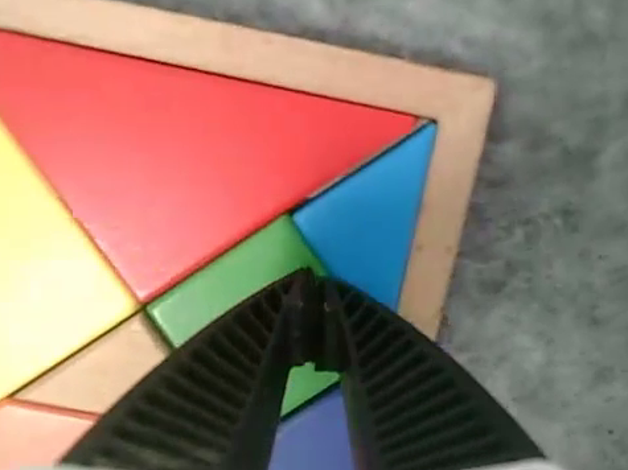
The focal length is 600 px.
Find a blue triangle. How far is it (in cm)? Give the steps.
Pixel: (357, 223)
Edges: (318, 195), (416, 217)
Size in the image = sqrt((416 - 318)^2 + (217 - 195)^2) = 100 px
Real size ≈ 2.1 cm
Distance = focal length * real size / size in the image = 600 * 2.1 / 100 = 12.6 cm
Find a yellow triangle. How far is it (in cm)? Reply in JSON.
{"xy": [20, 289], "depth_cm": 12.7}
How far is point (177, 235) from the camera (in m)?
0.126
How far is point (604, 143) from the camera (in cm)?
12.8
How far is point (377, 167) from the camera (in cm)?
12.4
